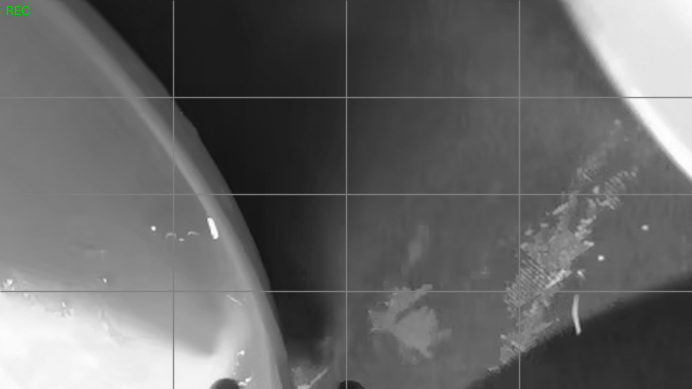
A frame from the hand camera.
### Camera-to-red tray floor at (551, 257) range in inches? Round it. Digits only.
4

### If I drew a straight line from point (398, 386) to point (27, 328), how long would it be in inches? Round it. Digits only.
3

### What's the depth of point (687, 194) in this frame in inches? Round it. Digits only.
3

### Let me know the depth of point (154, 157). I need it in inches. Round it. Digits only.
4

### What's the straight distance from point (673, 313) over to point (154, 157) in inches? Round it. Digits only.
3

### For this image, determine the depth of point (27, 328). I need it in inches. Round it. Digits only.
4

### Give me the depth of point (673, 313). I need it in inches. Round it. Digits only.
4

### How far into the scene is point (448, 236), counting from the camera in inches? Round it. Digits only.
4

